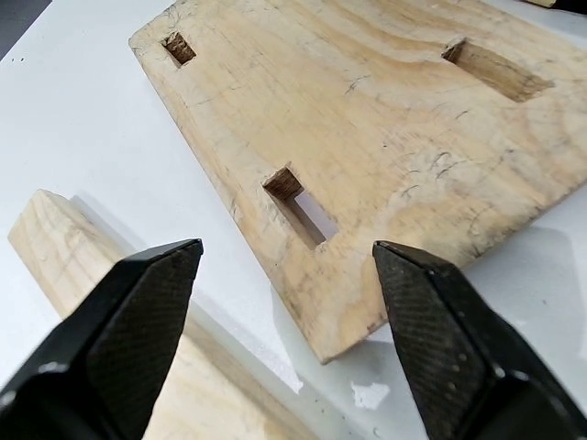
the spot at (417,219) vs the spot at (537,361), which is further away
the spot at (417,219)
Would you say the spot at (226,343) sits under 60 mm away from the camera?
no
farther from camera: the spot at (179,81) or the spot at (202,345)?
the spot at (179,81)
